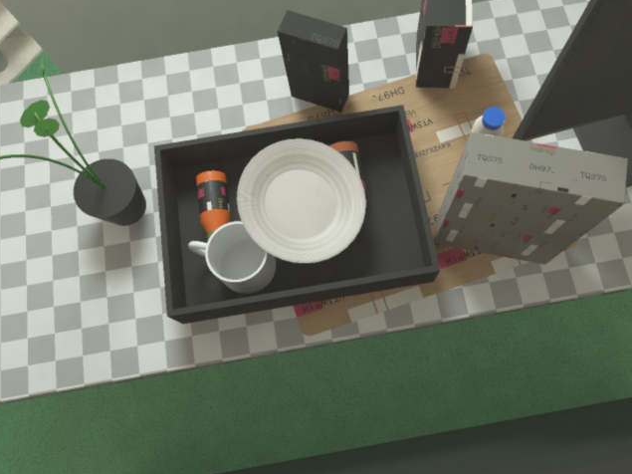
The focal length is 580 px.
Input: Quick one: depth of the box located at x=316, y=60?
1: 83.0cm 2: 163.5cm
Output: 1
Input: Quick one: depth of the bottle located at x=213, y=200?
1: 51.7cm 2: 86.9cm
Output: 2
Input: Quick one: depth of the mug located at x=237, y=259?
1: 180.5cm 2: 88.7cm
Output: 2
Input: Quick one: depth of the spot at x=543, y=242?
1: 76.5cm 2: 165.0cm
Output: 1
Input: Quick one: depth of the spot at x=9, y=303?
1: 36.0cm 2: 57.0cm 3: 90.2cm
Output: 3
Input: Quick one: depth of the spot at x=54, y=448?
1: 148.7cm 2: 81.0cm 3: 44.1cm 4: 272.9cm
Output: 1
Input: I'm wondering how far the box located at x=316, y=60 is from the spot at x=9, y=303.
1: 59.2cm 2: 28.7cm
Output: 1
